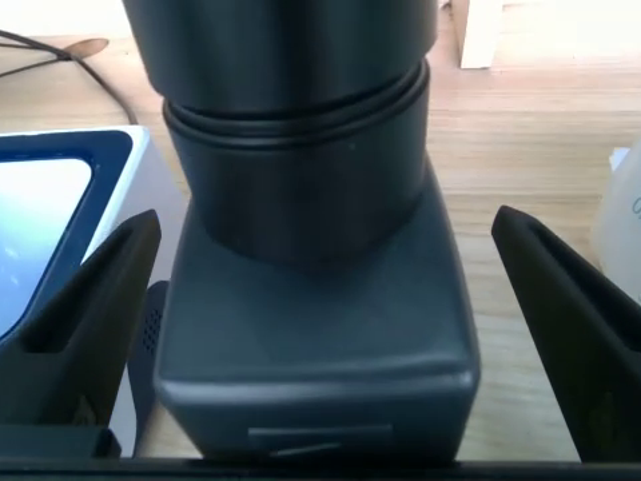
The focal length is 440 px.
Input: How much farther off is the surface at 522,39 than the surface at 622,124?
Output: Approximately 0.060 m
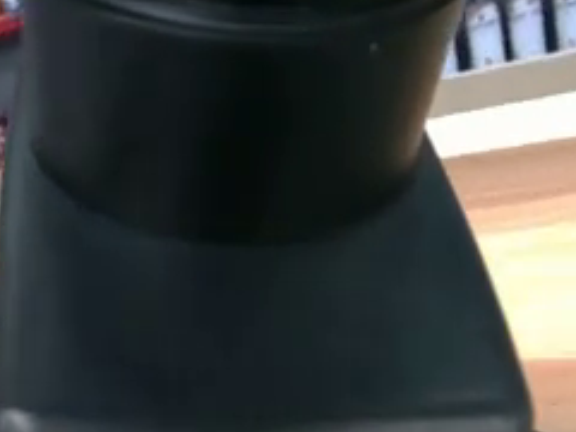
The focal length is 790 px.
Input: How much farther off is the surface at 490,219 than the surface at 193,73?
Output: Approximately 0.404 m
